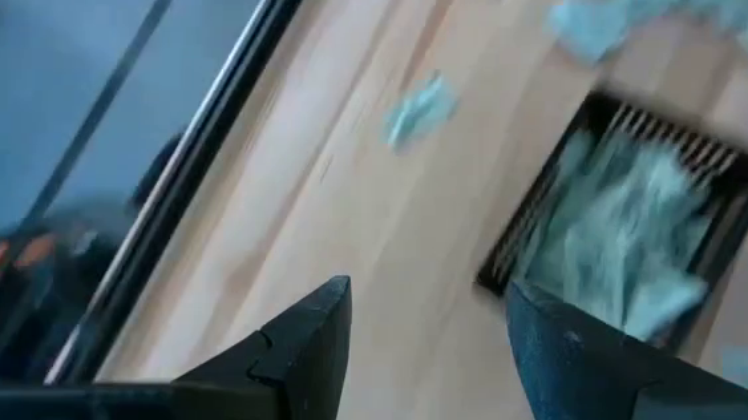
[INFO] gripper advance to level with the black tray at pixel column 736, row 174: 16cm.
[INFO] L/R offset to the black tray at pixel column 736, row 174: Right 19cm.
